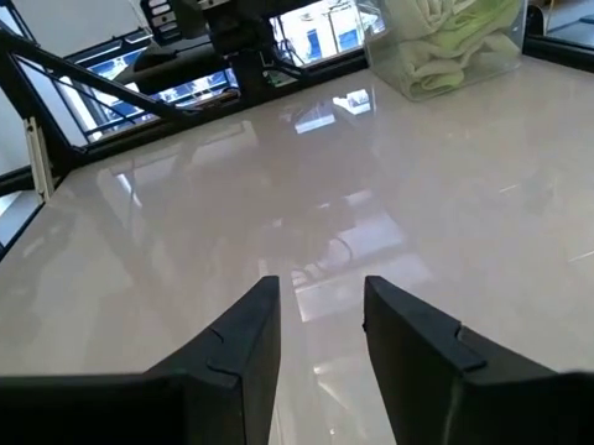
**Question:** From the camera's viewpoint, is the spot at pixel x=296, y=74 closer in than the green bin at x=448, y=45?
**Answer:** No.

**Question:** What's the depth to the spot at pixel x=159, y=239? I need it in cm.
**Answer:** Its depth is about 42.4 centimeters.

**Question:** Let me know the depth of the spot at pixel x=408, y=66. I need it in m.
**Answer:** The depth is 0.505 meters.

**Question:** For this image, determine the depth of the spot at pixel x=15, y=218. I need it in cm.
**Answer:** It's 61.1 centimeters away.

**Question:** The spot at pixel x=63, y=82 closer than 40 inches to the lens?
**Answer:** Yes.

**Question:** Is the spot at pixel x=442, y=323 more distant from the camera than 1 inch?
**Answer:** Yes.

